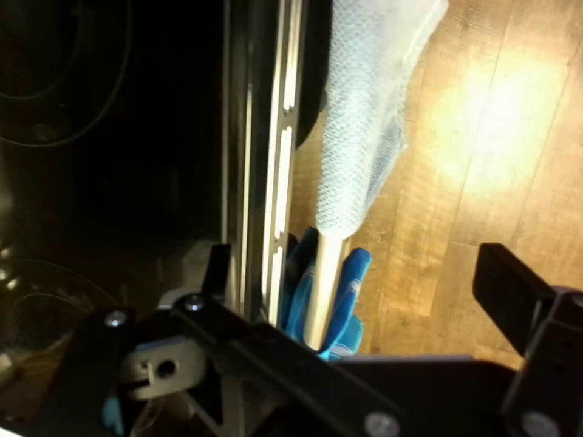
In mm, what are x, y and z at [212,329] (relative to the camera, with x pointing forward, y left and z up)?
(104, 19, -26)

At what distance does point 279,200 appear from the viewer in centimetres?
39.1

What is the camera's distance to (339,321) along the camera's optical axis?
1.599 feet

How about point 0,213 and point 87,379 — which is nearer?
point 87,379

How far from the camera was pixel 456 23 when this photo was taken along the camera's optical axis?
3.322 ft

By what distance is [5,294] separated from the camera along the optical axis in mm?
458

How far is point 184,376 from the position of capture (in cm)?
11.5

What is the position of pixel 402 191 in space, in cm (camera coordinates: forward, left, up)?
(119.9, -29.6, 7.2)

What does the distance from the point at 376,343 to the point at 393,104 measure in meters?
1.060

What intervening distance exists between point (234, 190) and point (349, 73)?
0.118 meters

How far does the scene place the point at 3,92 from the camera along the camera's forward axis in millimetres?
346

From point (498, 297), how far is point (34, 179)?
1.224 ft

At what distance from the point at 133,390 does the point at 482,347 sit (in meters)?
1.390

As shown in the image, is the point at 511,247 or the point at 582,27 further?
the point at 511,247

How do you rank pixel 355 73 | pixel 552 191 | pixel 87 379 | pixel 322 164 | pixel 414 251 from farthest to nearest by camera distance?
pixel 414 251
pixel 552 191
pixel 322 164
pixel 355 73
pixel 87 379

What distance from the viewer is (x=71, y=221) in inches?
15.16

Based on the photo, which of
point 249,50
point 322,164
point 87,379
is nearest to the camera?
point 87,379

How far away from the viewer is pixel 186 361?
11.4 centimetres

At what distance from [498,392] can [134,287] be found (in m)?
0.359

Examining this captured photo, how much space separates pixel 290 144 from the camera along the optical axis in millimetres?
384

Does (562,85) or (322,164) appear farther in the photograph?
(562,85)

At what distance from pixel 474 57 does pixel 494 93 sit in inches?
3.73

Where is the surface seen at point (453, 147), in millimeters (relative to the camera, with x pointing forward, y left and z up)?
(1121, -400, 175)
